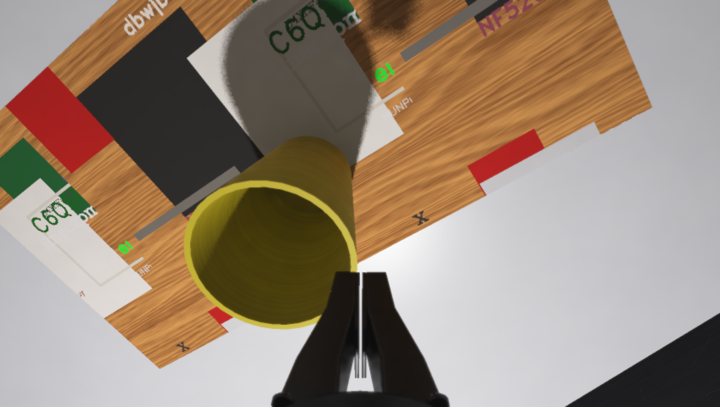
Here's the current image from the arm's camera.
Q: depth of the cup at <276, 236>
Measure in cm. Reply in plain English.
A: In camera coordinates, the cup at <276, 236> has a depth of 27.3 cm.
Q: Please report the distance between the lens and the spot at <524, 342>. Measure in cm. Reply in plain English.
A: The camera sees the spot at <524, 342> at a depth of 34.1 cm.
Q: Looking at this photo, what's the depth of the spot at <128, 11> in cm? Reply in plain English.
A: The distance from the camera to the spot at <128, 11> is 25.7 cm.
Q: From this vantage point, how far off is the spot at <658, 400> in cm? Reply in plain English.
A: The range from the camera to the spot at <658, 400> is 53.4 cm.
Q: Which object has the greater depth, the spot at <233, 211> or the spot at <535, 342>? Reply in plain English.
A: Of the pair the spot at <233, 211> and the spot at <535, 342>, the one farther out is the spot at <535, 342>.
